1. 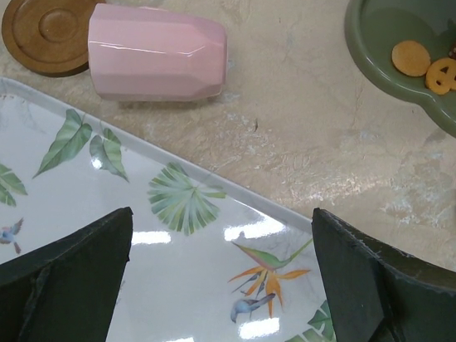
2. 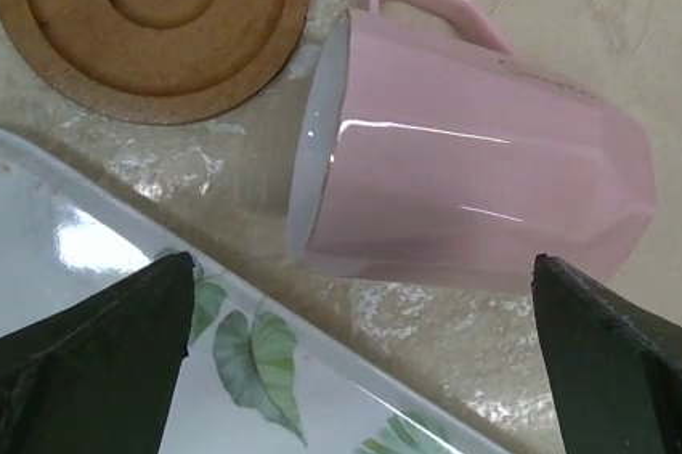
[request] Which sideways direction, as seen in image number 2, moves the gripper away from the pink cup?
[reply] Left
